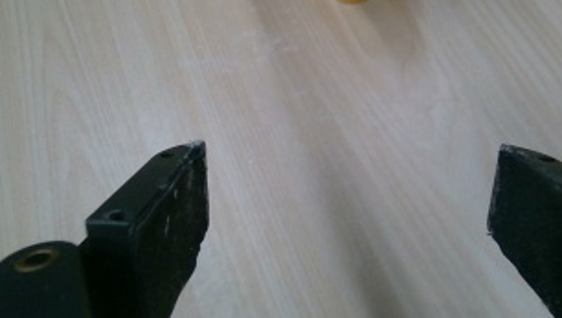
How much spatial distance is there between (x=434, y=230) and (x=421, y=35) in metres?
0.10

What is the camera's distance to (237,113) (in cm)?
20.8

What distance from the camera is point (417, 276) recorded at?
0.17 metres

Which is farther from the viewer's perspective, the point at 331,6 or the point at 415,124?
the point at 331,6

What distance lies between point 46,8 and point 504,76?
0.27 m

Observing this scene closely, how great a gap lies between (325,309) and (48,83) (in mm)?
195

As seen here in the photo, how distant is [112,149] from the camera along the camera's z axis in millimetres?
214

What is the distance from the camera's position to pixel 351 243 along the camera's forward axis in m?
0.18

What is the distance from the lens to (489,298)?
0.16 metres

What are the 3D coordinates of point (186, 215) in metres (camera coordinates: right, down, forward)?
(-0.019, 0.012, 0.085)

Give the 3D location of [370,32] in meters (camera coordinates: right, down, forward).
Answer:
(0.048, -0.068, 0.208)

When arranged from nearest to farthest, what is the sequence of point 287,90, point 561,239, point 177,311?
1. point 561,239
2. point 177,311
3. point 287,90

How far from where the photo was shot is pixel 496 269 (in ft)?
0.54

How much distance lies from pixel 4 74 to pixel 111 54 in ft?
0.21

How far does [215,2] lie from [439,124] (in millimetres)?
144

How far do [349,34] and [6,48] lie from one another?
0.669 feet

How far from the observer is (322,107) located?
200 millimetres

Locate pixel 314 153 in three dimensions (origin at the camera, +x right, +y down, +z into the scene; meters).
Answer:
(0.017, -0.003, 0.194)

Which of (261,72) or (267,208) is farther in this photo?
(261,72)

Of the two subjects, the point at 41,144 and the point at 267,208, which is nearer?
the point at 267,208

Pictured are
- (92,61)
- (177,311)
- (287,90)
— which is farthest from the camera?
(92,61)

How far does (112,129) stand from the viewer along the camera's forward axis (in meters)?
0.22

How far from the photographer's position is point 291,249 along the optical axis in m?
0.18
